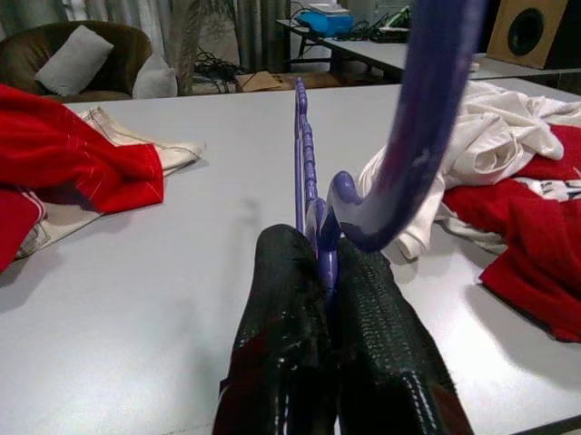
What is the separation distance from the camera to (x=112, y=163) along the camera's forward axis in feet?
1.183

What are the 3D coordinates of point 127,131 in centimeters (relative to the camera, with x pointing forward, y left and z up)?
(54.2, 23.8, 12.4)

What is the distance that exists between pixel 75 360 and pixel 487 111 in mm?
443

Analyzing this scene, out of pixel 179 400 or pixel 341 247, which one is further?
pixel 179 400

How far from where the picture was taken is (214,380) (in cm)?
21.1

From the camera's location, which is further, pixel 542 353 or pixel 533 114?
pixel 533 114

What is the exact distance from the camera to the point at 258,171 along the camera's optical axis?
17.42 inches

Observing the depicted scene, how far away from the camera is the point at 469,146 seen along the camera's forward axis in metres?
0.327

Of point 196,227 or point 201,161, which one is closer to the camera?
point 196,227

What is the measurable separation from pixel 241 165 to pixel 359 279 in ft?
1.317

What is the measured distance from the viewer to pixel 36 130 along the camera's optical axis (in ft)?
1.084

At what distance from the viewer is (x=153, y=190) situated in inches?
14.94

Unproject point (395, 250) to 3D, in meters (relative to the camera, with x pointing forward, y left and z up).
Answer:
(0.315, -0.089, -0.029)

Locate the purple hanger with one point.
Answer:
[309,167]

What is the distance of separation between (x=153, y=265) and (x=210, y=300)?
6.3 cm

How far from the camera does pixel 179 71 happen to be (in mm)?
1302

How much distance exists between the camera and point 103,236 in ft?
1.073

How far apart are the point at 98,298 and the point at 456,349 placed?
24.3cm
